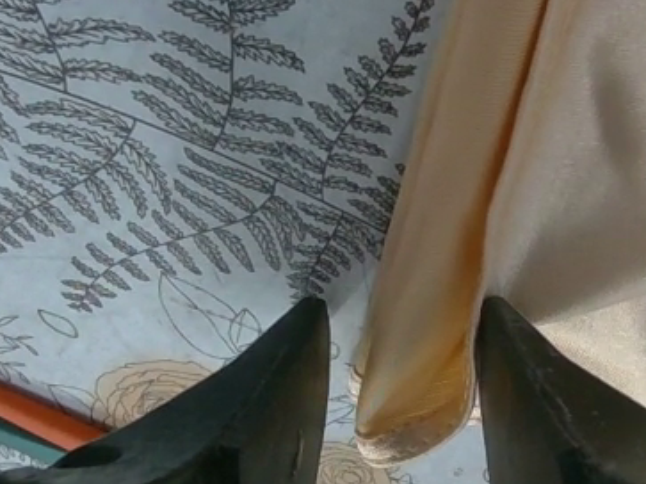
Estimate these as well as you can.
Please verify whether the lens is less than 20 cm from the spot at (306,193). yep
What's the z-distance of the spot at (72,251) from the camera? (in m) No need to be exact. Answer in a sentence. In camera coordinates, the spot at (72,251) has a depth of 0.15 m.
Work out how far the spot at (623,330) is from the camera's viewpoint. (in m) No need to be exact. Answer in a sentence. The distance between the lens and the spot at (623,330) is 0.15 m.
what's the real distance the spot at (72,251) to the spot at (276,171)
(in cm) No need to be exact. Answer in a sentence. The direct distance between the spot at (72,251) and the spot at (276,171) works out to 4 cm.
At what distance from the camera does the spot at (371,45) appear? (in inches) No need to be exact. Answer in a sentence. Along the camera's viewing axis, the spot at (371,45) is 5 in out.
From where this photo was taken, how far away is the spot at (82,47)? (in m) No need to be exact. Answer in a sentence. The z-distance from the camera to the spot at (82,47) is 0.12 m.
